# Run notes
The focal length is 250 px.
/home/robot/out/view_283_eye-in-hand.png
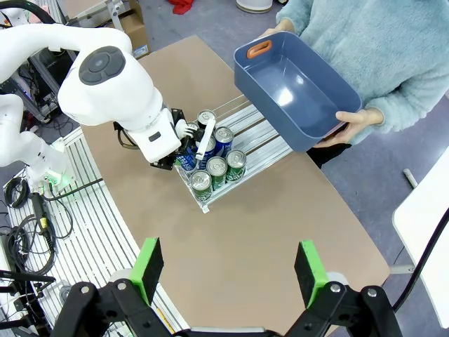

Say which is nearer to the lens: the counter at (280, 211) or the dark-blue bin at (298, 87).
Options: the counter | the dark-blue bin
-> the dark-blue bin
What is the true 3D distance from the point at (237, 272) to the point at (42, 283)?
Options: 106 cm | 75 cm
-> 75 cm
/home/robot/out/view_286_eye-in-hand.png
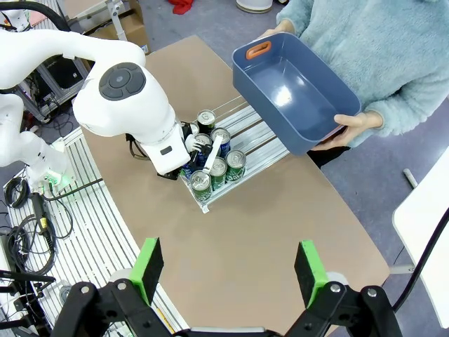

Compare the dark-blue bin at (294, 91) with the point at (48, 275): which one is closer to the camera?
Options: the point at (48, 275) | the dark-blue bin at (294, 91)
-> the dark-blue bin at (294, 91)
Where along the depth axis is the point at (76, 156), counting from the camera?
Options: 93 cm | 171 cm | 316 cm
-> 93 cm
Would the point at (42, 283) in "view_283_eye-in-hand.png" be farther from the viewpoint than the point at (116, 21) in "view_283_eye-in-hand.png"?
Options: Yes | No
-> No
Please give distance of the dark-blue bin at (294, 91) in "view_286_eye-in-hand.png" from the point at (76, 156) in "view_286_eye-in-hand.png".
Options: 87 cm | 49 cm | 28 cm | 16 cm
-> 87 cm
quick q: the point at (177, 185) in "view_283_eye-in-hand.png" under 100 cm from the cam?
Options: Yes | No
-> Yes
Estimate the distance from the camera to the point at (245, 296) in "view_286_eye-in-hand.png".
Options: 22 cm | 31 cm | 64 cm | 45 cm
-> 64 cm
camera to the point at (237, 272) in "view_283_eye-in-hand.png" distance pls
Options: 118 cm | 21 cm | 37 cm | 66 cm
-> 66 cm
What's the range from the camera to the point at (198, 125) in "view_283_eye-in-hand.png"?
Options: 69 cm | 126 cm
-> 69 cm
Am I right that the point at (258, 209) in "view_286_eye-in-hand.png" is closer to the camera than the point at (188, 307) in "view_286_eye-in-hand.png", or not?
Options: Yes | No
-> No
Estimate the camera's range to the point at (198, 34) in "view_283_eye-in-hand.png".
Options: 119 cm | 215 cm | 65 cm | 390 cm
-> 215 cm
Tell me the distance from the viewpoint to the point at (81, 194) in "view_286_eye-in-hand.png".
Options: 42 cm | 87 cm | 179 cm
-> 87 cm
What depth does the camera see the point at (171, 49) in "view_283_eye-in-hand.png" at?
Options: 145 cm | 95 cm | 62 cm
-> 95 cm
